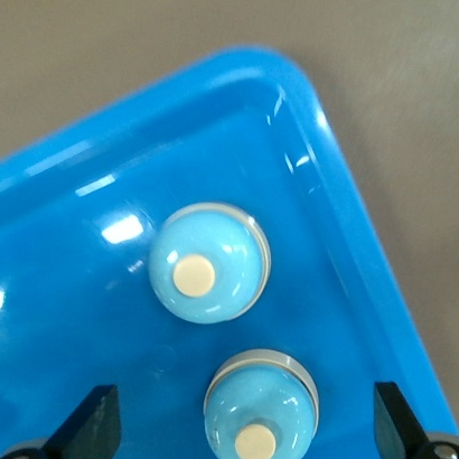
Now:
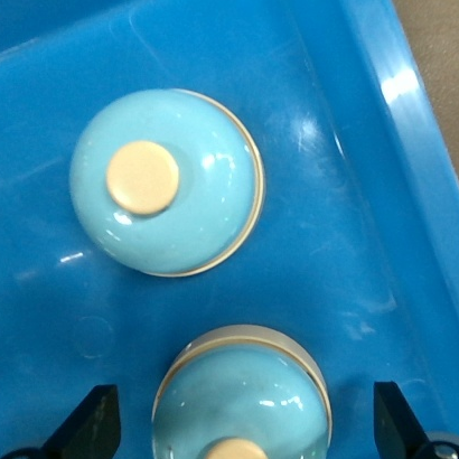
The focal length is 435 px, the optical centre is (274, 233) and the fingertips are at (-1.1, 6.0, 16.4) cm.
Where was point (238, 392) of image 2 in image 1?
[256, 395]
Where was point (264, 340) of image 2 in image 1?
[273, 361]
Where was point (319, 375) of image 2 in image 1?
[311, 381]
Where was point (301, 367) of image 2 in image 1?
[297, 379]
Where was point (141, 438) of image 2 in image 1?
[196, 423]
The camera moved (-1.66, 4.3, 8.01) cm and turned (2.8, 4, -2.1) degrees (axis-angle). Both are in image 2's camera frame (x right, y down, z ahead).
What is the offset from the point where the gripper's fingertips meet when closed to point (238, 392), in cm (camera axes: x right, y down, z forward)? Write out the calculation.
In image 1: (256, 395)
Lens distortion: small
Without the rotation = (256, 395) rotated by (-2.8, -4, 2.1) degrees = (218, 419)
Parallax in y = 419 - 392 = 27 px
Pixels from centre = 419 - 233 = 186 px
Depth = (focal length × move down - pixels from centre × move ahead) / parallax = (435 × 4.3 - 186 × 8.01) / 27 = (1870.5 - 1489.86) / 27 = 380.64 / 27 = 14.1 cm
Right of the camera = (x - centre x) × depth / focal length = (238 - 274) × 14.1 / 435 = -1.2 cm
Down from the camera = (y - centre y) × depth / focal length = (392 - 233) × 14.1 / 435 = 5.2 cm
From the fingertips = (right, down, depth) - fingertips = (-1.2, 5.2, 14.1) - (-1.1, 6.0, 16.4) = (-0.1, -0.8, -2.3) cm
Between the fingers? maybe
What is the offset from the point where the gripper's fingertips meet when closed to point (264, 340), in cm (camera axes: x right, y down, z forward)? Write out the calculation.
In image 1: (273, 361)
Lens distortion: small
Without the rotation = (273, 361) rotated by (-2.8, -4, 2.1) degrees = (237, 384)
Parallax in y = 384 - 340 = 44 px
Pixels from centre = 384 - 233 = 151 px
Depth = (focal length × move down - pixels from centre × move ahead) / parallax = (435 × 4.3 - 151 × 8.01) / 44 = (1870.5 - 1209.51) / 44 = 660.99 / 44 = 15.0 cm
Right of the camera = (x - centre x) × depth / focal length = (264 - 274) × 15.0 / 435 = -0.3 cm
Down from the camera = (y - centre y) × depth / focal length = (340 - 233) × 15.0 / 435 = 3.7 cm
From the fingertips = (right, down, depth) - fingertips = (-0.3, 3.7, 15.0) - (-1.1, 6.0, 16.4) = (0.8, -2.3, -1.4) cm
Between the fingers? no
